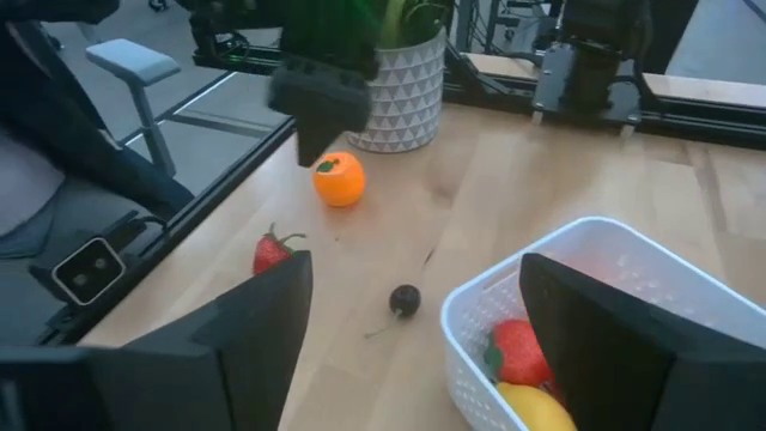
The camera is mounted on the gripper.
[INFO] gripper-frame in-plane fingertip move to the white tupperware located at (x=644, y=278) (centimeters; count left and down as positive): (-16, 7)
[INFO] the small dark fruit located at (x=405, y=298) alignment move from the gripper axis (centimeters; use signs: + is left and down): (-1, 11)
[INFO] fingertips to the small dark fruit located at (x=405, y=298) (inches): 8
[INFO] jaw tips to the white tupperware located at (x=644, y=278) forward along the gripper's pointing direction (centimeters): 12
